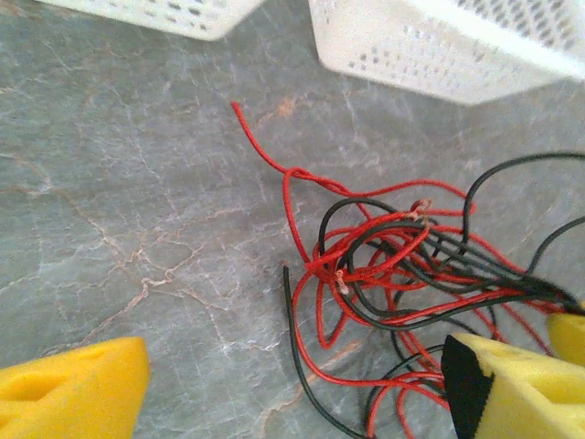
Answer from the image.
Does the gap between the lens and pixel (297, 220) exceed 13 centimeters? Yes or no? Yes.
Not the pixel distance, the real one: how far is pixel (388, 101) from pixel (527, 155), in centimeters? 21.1
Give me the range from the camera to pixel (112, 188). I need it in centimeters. 18.6
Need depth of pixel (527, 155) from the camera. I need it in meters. 0.407
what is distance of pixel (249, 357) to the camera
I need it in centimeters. 19.6
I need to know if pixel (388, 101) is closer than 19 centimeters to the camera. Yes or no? No.
